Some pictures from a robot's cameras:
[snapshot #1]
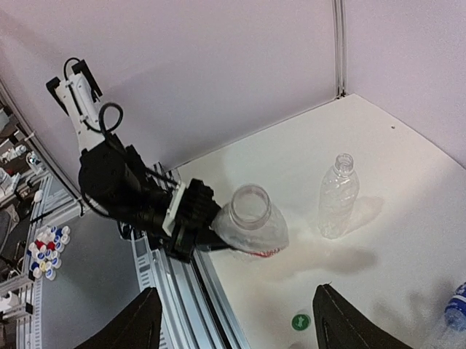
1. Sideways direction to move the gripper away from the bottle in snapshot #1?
left
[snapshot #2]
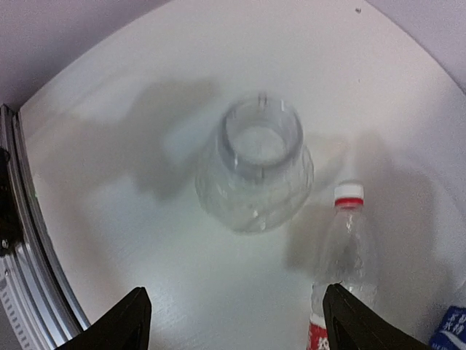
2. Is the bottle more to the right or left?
right
